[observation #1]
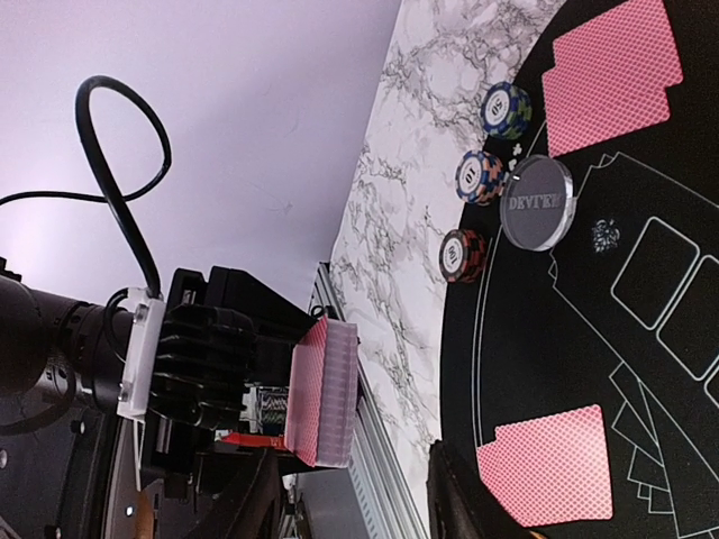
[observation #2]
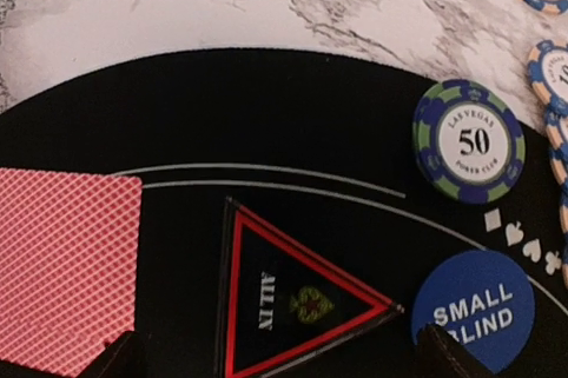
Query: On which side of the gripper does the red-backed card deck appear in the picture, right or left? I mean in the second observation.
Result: left
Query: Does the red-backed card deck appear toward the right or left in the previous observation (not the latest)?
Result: right
